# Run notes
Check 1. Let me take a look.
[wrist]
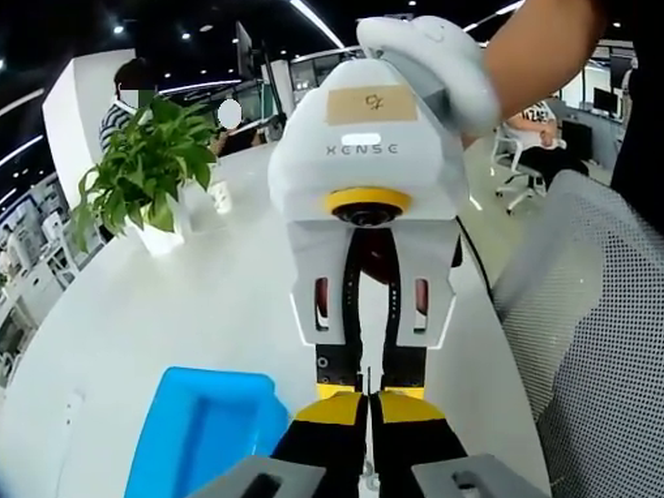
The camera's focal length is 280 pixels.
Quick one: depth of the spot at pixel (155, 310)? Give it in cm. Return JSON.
{"estimate_cm": 39}
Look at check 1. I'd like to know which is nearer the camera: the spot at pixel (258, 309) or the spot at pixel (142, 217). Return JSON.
{"estimate": "spot at pixel (258, 309)"}
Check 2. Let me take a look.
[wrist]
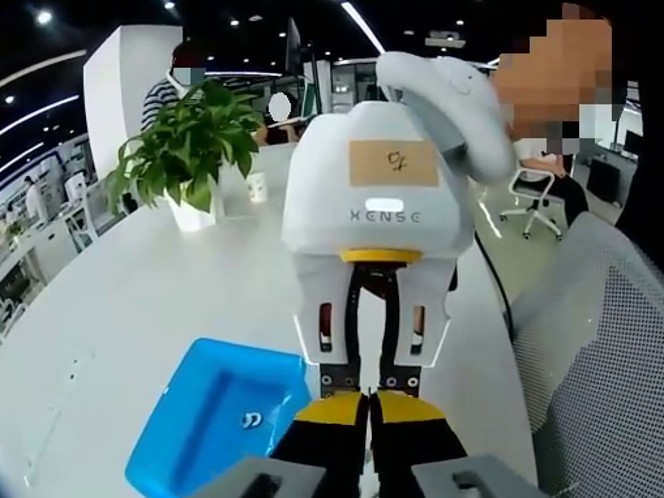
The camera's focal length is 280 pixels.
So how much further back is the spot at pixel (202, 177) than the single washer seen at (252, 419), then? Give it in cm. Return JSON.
{"estimate_cm": 30}
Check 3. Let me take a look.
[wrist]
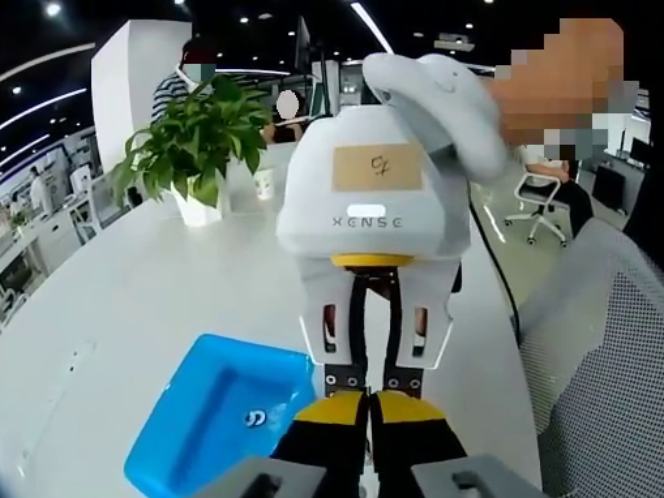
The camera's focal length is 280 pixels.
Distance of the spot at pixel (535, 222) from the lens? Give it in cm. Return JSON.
{"estimate_cm": 207}
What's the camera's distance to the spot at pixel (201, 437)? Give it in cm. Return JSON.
{"estimate_cm": 19}
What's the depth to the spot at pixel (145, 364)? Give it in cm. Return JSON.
{"estimate_cm": 27}
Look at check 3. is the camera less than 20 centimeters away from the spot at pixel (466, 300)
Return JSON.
{"estimate": false}
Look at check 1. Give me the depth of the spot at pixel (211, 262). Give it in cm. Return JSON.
{"estimate_cm": 47}
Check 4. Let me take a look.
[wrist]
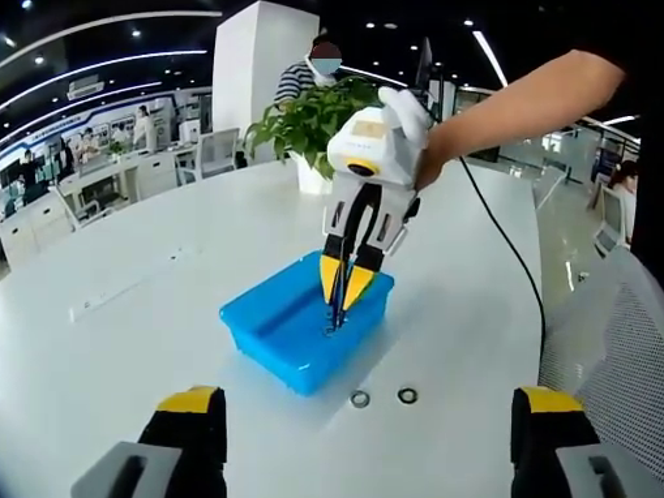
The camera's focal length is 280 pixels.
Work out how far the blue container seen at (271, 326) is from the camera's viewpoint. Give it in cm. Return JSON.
{"estimate_cm": 32}
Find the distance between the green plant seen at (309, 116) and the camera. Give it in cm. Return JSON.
{"estimate_cm": 64}
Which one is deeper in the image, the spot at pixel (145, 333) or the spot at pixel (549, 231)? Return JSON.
{"estimate": "spot at pixel (549, 231)"}
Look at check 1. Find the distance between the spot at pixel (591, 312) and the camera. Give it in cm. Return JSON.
{"estimate_cm": 15}
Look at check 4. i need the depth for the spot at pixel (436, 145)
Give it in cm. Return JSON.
{"estimate_cm": 27}
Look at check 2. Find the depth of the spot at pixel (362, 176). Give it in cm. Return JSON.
{"estimate_cm": 7}
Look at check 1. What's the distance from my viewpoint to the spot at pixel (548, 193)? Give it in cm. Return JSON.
{"estimate_cm": 20}
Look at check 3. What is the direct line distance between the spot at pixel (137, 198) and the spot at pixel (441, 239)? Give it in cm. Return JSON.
{"estimate_cm": 285}
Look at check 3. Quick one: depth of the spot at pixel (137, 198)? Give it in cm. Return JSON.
{"estimate_cm": 213}
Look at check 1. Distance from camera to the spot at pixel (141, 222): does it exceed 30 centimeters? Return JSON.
{"estimate": true}
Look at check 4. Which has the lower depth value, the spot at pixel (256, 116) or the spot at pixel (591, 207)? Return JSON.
{"estimate": "spot at pixel (256, 116)"}
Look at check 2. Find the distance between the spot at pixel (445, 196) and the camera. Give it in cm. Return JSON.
{"estimate_cm": 7}
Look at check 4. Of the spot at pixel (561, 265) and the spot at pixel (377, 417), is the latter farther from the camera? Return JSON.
{"estimate": false}
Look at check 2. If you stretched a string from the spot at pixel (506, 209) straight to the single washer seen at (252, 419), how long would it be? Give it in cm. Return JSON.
{"estimate_cm": 284}
